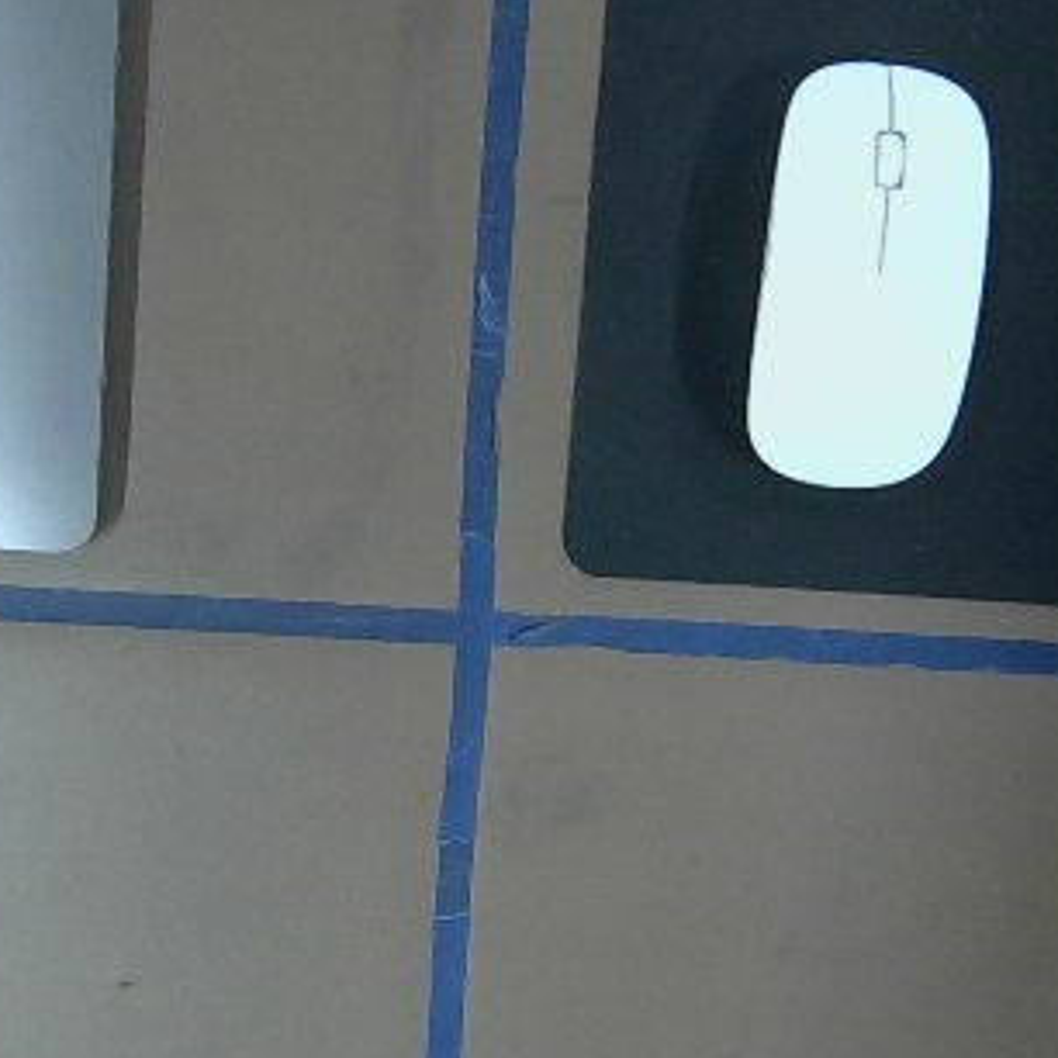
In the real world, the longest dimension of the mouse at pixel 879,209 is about 11 centimeters.
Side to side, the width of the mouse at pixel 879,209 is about 6 centimeters.
